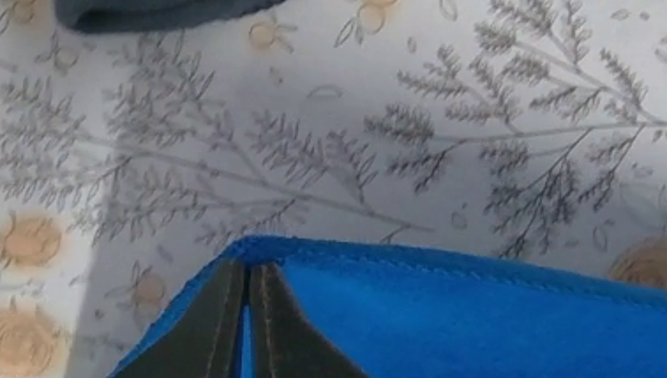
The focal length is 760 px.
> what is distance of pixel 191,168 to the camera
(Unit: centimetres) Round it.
26 cm.
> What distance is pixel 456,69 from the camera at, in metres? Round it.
0.27 m.
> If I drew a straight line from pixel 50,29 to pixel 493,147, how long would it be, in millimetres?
158 mm.
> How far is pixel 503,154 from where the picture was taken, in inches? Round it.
11 in.
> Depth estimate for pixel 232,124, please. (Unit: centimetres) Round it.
26 cm.
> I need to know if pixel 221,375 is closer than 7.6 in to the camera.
Yes.
